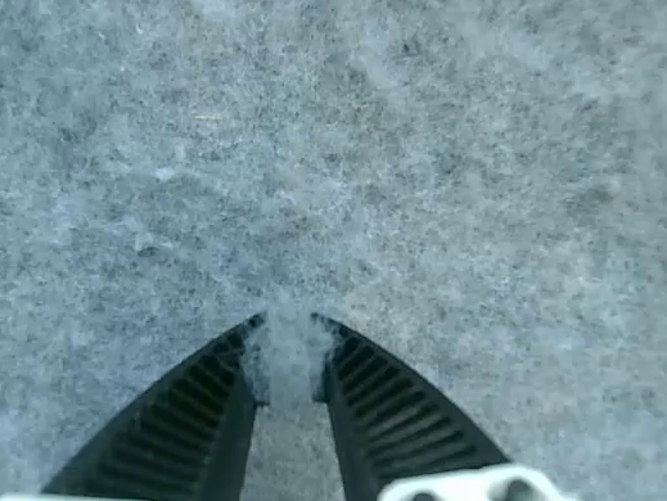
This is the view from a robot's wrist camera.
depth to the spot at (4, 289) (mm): 133
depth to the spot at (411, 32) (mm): 132
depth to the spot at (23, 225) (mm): 133
